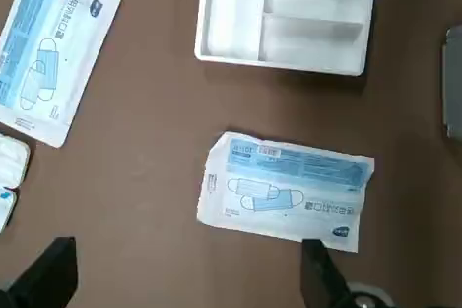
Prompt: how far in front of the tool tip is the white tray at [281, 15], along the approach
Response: 41.2 centimeters

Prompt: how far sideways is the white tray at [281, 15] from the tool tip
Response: Right by 10.1 centimeters

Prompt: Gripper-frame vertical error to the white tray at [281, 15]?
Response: Up by 14.9 centimeters

